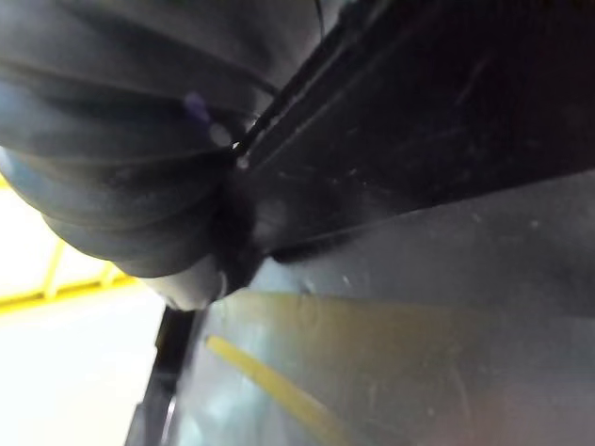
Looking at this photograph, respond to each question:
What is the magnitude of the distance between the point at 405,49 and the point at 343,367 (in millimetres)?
69

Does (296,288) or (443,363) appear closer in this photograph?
(443,363)

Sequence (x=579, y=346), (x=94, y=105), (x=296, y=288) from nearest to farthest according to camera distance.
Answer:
(x=579, y=346) → (x=94, y=105) → (x=296, y=288)

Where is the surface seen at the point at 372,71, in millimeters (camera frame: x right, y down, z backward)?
(11, -21, -42)

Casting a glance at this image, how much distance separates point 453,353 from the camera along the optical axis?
0.04 meters

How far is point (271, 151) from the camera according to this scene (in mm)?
64

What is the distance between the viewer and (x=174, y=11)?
44 mm

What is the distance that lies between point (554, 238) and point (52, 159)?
0.08m

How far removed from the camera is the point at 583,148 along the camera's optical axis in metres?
0.03

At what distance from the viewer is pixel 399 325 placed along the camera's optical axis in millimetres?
48

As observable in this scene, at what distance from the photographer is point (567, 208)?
33 mm

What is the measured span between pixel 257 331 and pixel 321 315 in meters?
0.03

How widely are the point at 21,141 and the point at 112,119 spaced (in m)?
0.01

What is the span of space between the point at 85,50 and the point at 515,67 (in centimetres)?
7.6

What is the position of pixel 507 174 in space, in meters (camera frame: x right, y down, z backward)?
(0.029, -0.007, -0.040)

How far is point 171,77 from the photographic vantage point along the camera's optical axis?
50 mm

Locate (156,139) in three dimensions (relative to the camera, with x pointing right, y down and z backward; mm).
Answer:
(-27, -16, -55)

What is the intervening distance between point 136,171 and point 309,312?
50mm

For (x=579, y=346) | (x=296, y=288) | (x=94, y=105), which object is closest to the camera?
(x=579, y=346)

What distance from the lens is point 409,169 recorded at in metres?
0.05

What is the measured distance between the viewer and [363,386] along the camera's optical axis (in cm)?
6.0

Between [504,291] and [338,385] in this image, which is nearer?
[504,291]

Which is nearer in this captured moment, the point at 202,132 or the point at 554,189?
the point at 554,189
